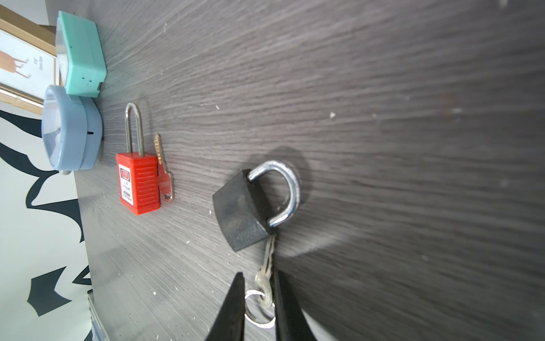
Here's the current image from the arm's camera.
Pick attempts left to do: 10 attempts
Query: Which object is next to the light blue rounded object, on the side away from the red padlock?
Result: A teal box-like object
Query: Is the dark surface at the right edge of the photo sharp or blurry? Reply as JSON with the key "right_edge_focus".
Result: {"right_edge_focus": "blurry"}
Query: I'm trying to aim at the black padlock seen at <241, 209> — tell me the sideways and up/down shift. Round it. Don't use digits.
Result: Left one centimetre, up three centimetres
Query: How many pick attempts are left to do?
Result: There are 10 attempts left to do.
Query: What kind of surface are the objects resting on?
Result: A dark grey wood-grain surface
